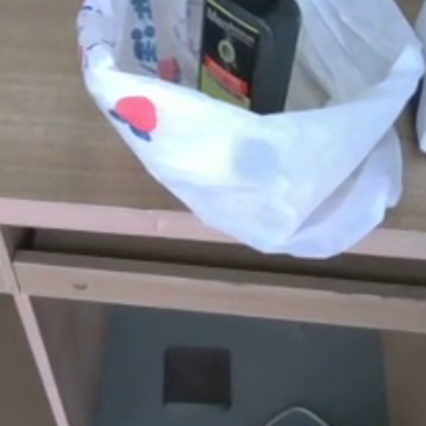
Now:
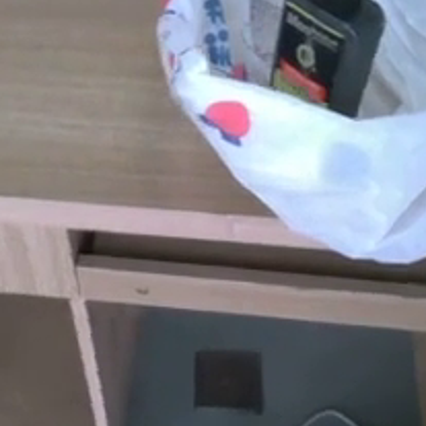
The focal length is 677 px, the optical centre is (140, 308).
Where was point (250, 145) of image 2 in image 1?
[159, 140]
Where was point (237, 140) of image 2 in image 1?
[147, 136]
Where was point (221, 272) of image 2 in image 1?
[157, 268]
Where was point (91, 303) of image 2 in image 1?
[35, 299]
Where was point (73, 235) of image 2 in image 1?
[6, 231]
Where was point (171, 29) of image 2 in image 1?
[85, 25]
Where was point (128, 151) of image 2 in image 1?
[57, 147]
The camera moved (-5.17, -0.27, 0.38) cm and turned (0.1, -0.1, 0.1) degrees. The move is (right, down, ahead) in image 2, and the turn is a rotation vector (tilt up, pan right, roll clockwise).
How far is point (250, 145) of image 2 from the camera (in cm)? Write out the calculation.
Match in image 1: (159, 140)
Lens distortion: small
Corrected for the turn = (159, 140) rotated by (-0.1, 0.1, -0.1) degrees = (160, 141)
Shift in x = 160 - 250 = -90 px
Pixels from centre = 160 - 140 = 20 px
Depth = (focal length * move right - pixels from centre * move ahead) / shift = (677 * (-5.17) - 20 * 0.38) / (-90) = (-3500.09 - 7.6) / (-90) = -3507.69 / (-90) = 39.0 cm
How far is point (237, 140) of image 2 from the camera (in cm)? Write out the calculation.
Match in image 1: (147, 136)
Lens distortion: small
Corrected for the turn = (147, 136) rotated by (-0.1, 0.1, -0.1) degrees = (148, 137)
Shift in x = 148 - 237 = -89 px
Pixels from centre = 148 - 140 = 8 px
Depth = (focal length * move right - pixels from centre * move ahead) / shift = (677 * (-5.17) - 8 * 0.38) / (-89) = (-3500.09 - 3.04) / (-89) = -3503.13 / (-89) = 39.4 cm
